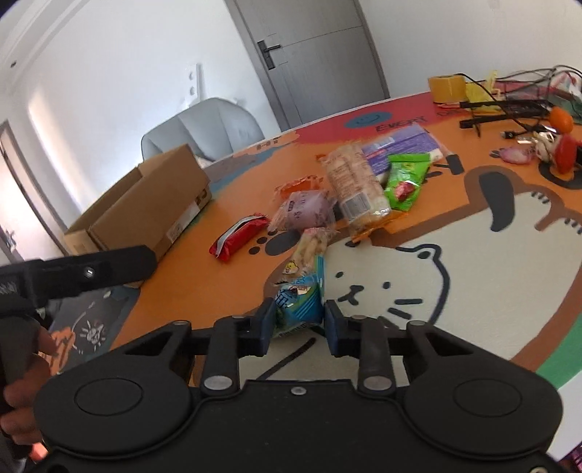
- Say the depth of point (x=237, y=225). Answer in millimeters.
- ~276 mm
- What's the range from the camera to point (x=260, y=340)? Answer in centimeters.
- ~9.5 cm
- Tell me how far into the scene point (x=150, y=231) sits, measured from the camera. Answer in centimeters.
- ~30.4 cm
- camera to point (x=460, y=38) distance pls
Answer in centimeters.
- ~67.9 cm
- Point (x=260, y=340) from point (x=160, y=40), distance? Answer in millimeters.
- ~2246 mm
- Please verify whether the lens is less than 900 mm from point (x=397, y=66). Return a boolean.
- false
